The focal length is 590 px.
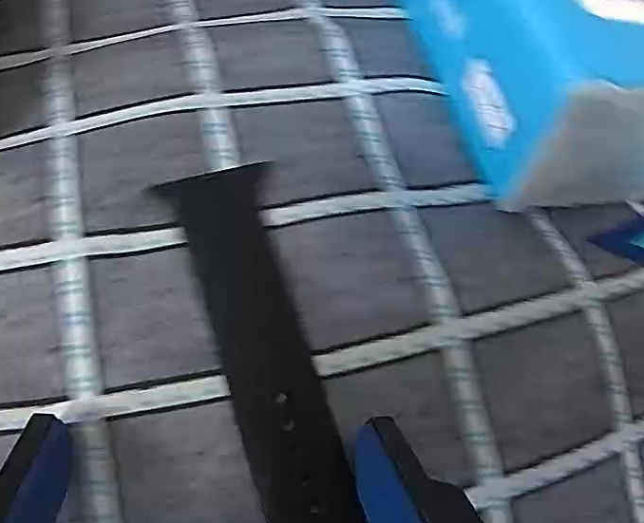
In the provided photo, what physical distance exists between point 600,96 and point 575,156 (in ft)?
0.076

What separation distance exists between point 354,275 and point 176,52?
89 millimetres

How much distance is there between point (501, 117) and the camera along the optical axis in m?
0.145

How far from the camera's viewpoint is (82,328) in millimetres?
124

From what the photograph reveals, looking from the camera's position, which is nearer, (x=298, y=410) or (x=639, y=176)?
(x=298, y=410)

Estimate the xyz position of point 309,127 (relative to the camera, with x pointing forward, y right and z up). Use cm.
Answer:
(16.2, -0.3, 3.8)

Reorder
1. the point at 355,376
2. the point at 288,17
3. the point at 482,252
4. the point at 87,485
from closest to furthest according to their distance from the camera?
the point at 87,485 < the point at 355,376 < the point at 482,252 < the point at 288,17

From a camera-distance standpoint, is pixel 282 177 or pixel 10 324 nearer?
pixel 10 324

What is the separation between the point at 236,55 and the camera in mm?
171

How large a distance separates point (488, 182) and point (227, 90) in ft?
0.260

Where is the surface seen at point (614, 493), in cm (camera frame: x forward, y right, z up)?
(12.8, 7.7, -5.7)

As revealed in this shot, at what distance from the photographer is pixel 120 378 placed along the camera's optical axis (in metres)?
0.120

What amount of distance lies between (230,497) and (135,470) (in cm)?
2.1

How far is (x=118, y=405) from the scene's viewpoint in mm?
117

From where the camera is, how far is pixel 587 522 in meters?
0.124

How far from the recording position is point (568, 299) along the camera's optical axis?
0.485 ft

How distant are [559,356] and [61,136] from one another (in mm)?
146

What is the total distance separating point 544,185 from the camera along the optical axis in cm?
14.9

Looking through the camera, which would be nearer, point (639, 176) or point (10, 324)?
point (10, 324)

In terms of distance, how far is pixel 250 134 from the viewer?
157mm

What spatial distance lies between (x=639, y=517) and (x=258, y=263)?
0.121 meters

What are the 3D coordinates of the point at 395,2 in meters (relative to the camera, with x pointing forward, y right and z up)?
(0.197, 0.030, 0.093)

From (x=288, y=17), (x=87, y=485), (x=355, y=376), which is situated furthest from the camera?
(x=288, y=17)
